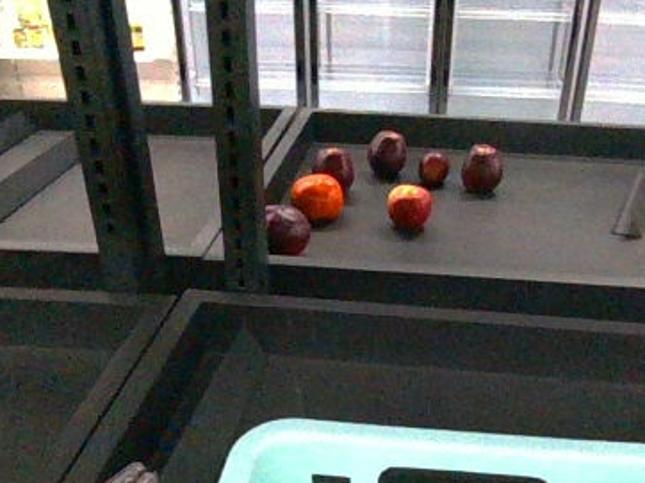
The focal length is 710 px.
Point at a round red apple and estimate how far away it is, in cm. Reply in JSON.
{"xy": [410, 202], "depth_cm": 119.9}
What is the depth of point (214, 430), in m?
0.718
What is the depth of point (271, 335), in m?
0.833
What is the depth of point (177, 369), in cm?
74.7
